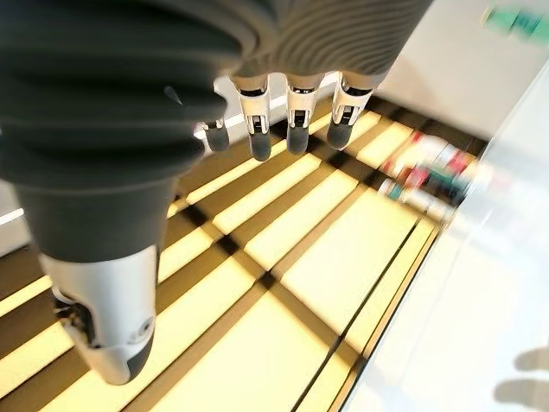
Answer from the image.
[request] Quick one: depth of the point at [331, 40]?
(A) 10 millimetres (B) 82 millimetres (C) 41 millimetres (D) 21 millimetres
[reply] B
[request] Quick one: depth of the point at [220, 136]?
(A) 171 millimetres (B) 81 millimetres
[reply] A
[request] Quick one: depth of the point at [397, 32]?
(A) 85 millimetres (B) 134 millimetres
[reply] A
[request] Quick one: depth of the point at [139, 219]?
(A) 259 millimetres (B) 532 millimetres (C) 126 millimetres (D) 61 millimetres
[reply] D
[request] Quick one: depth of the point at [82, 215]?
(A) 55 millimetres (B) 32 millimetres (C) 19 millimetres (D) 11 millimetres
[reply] A
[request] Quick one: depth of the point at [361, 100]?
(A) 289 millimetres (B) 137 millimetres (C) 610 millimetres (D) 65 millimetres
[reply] B
